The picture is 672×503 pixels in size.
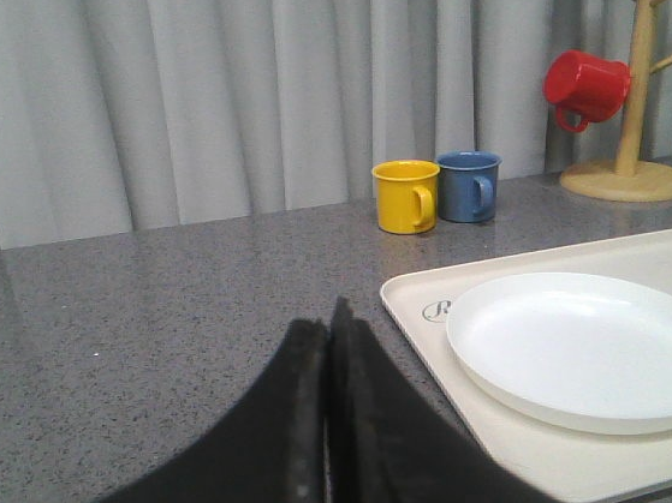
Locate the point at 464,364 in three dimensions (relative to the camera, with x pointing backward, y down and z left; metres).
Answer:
(-0.400, 0.075, -0.086)

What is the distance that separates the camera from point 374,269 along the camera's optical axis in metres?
0.59

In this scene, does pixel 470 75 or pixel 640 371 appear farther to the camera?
pixel 470 75

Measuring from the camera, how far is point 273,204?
77.3cm

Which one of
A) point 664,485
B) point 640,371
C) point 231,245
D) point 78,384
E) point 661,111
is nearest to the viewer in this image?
point 664,485

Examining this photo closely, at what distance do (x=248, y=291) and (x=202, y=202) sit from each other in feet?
0.71

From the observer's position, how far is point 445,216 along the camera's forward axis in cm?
69.8

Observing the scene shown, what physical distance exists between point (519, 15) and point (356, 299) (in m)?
0.45

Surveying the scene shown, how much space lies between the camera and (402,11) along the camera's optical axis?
27.47 inches

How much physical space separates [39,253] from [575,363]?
0.58 metres

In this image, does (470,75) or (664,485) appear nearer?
(664,485)

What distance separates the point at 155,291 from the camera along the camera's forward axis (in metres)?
0.58

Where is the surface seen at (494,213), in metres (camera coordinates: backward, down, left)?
(-0.706, -0.046, -0.190)

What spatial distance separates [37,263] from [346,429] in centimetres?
66.3

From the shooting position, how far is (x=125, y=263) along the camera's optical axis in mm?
645

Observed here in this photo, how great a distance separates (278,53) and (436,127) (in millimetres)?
231

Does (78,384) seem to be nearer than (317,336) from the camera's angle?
No

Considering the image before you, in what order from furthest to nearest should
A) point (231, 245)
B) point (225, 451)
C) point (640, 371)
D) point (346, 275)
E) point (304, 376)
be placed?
1. point (231, 245)
2. point (346, 275)
3. point (640, 371)
4. point (304, 376)
5. point (225, 451)

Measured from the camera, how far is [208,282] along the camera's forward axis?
23.09 inches

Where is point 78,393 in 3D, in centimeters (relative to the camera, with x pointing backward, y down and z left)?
(-43.2, 10.2, 18.6)

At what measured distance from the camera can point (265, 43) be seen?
69.3 cm

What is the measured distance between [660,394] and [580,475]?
93 mm

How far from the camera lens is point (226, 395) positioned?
416 millimetres
